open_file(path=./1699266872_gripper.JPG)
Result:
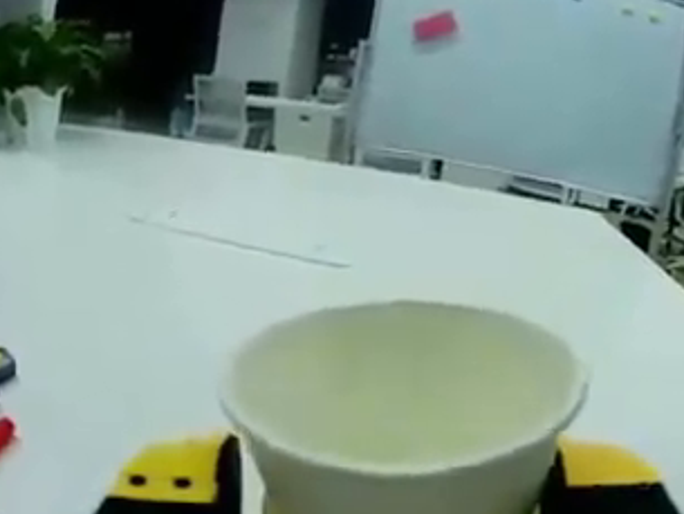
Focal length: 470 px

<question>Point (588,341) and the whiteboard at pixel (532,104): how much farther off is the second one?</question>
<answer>~74.1 centimetres.</answer>
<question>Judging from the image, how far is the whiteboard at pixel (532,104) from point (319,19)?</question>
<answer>~534.9 centimetres.</answer>
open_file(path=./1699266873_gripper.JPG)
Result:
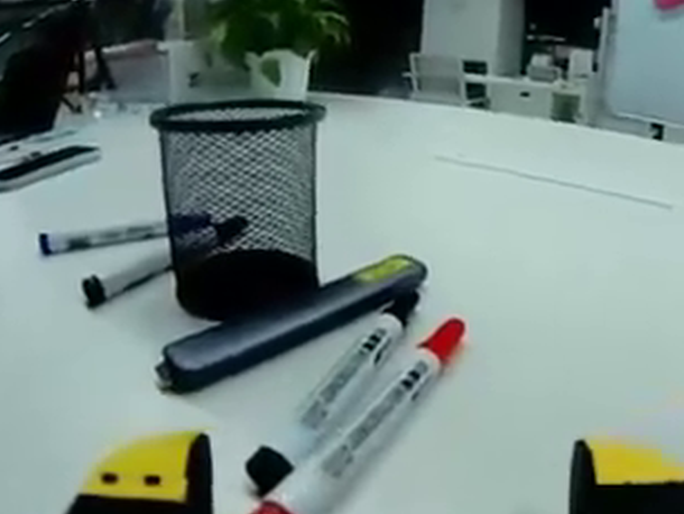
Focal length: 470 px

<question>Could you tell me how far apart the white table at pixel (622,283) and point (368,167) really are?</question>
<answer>~32.8 centimetres.</answer>
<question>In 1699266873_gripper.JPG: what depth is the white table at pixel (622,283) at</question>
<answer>~26.0 centimetres.</answer>
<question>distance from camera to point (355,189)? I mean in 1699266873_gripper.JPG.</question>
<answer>~44.4 centimetres.</answer>
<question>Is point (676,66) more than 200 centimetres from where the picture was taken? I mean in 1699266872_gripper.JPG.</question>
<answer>No.</answer>
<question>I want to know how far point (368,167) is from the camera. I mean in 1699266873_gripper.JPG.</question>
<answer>~52.8 centimetres.</answer>
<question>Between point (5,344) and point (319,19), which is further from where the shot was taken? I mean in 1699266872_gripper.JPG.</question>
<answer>Point (319,19).</answer>
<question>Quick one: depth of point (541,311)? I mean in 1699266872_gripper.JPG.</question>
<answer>~43.5 centimetres.</answer>
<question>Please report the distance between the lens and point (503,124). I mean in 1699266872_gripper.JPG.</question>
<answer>~115.7 centimetres.</answer>
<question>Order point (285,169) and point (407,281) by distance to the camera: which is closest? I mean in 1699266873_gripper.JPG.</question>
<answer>Point (285,169).</answer>
